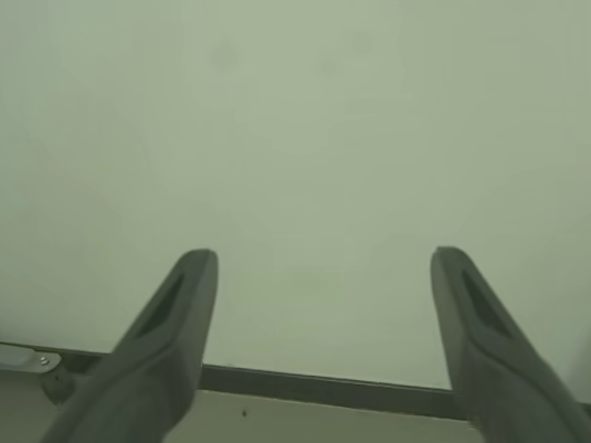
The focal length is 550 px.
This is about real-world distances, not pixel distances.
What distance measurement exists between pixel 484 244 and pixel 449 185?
80 mm

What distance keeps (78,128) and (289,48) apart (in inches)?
12.24

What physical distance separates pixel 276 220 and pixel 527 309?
0.315 metres

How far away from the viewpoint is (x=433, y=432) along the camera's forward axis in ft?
2.290

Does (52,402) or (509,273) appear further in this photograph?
(52,402)

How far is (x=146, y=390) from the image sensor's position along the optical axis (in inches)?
3.17

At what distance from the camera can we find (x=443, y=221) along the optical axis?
1.927 ft

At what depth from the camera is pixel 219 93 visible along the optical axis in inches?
24.42

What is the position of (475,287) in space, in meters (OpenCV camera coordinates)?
(0.032, 0.012, 0.093)

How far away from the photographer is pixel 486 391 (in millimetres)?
76

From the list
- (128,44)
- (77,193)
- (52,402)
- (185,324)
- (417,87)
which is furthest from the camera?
(52,402)

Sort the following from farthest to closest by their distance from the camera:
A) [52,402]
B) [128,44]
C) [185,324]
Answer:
[52,402], [128,44], [185,324]

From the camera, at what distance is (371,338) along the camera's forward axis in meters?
0.698

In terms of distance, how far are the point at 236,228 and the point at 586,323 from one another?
0.432m

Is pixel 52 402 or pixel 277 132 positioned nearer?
pixel 277 132

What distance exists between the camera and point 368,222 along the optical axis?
623 mm

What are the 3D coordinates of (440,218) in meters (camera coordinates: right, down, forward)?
(0.161, -0.004, 0.587)

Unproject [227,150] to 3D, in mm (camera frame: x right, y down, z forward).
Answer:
(-79, -83, 650)

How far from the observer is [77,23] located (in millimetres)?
647

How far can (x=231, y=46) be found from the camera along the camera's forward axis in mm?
591

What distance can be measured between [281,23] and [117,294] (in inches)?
19.02

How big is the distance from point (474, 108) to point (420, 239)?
0.159 metres

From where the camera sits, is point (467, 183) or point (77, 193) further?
point (77, 193)
